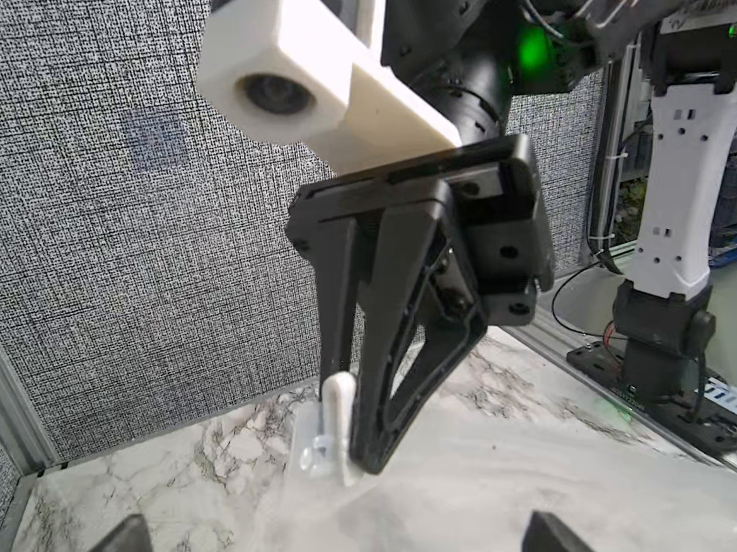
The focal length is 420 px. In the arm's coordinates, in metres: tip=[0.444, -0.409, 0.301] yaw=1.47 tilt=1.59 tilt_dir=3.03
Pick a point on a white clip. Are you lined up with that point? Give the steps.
White clip: pixel (341, 420)
Spot straight below the gripper: below the image
Offset right in the image ≈ 0.003 m
Offset up in the image ≈ 0.037 m
Image right, in the arm's axes = (cos(yaw), sin(yaw)) = (cos(1.47), sin(1.47)) = (0.101, 0.995)
Image up, in the arm's axes = (-sin(yaw), cos(yaw)) = (-0.995, 0.101)
Move = offset right × image right + offset up × image up = 0.003 × (0.101, 0.995) + 0.037 × (-0.995, 0.101) = (-0.037, 0.007) m
Target = tip + move = (0.444, -0.409) + (-0.037, 0.007) = (0.407, -0.402) m
Distance to move = √((-0.037)² + 0.007²) = 0.038 m
Lined up (within 0.02 m)? 0.038 ≥ 0.02, so no
